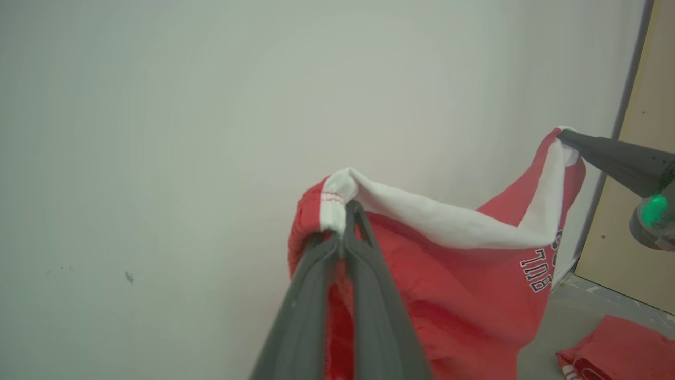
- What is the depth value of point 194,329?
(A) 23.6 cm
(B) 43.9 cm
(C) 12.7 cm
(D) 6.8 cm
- A
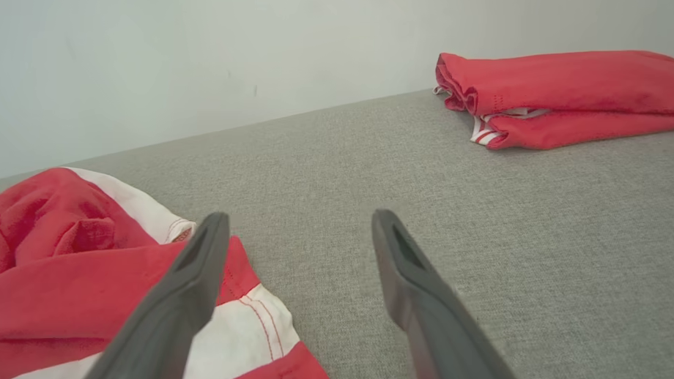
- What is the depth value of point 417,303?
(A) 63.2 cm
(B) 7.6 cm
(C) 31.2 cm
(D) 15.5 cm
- B
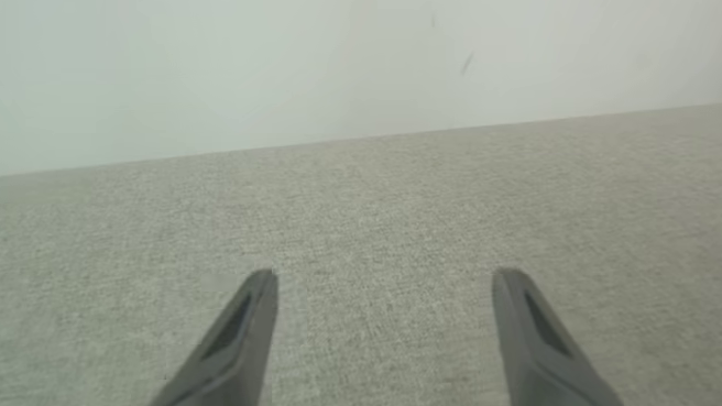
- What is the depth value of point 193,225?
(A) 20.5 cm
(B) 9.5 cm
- A
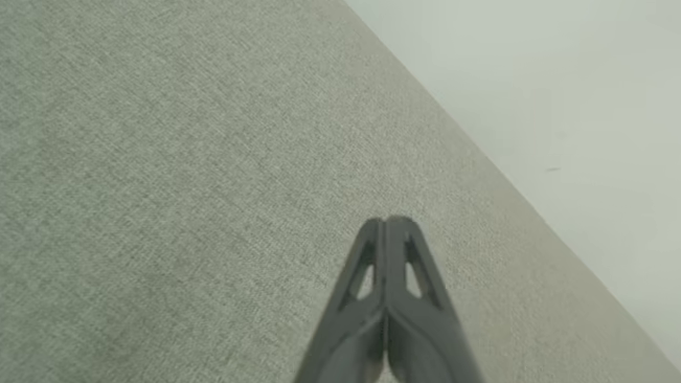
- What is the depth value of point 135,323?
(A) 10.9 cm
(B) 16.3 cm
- B
